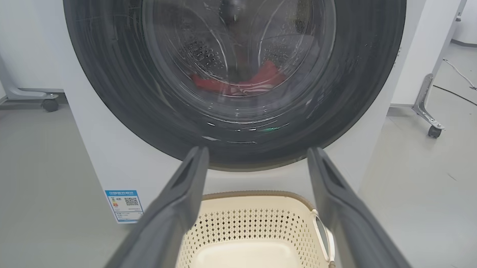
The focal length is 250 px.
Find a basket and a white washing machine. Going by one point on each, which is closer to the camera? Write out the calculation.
Basket: pixel (256, 253), depth ≈ 53.3 cm
White washing machine: pixel (222, 34), depth ≈ 41.5 cm
Compare the depths: 41.5 < 53.3
Closer: white washing machine
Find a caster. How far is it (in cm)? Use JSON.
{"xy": [50, 105], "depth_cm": 94.6}
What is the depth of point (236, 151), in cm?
41.9
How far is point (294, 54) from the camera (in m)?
0.428
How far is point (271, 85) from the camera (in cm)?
46.7
